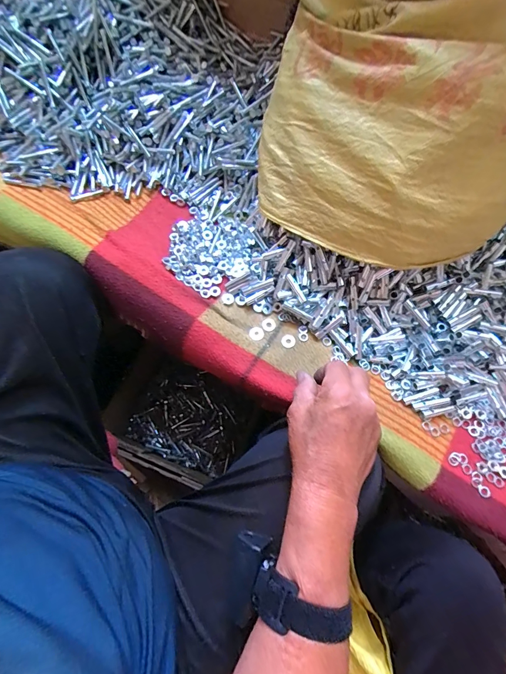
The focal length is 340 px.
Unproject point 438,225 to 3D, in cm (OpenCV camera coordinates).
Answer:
(20.0, -12.0, 36.5)

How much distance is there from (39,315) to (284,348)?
31.3cm

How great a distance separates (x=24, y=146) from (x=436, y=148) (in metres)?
0.562

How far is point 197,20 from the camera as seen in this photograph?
0.522 metres

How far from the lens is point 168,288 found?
0.455 m

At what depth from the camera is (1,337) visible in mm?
401

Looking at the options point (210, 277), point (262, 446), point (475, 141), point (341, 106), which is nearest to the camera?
point (475, 141)

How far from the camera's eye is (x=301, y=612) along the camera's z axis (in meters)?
0.268

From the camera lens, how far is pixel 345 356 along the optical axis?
1.482ft

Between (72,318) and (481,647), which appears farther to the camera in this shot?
(72,318)

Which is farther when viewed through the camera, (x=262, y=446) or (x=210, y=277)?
(x=210, y=277)

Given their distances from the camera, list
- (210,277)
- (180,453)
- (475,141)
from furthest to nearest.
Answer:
1. (180,453)
2. (210,277)
3. (475,141)

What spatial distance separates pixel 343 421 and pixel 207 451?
48.7 cm

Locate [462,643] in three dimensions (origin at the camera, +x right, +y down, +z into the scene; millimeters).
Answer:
(201, 294, 329)

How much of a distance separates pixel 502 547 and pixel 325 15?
25.07 inches

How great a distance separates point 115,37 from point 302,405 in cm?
58.4

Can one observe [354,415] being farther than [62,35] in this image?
No

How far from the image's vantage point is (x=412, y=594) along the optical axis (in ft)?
1.186

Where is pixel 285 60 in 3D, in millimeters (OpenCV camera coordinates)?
(37, -313, 383)

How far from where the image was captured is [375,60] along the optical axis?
1.087ft

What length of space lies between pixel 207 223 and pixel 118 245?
0.130 metres

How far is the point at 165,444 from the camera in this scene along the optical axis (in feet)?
2.462

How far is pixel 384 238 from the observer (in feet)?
1.260
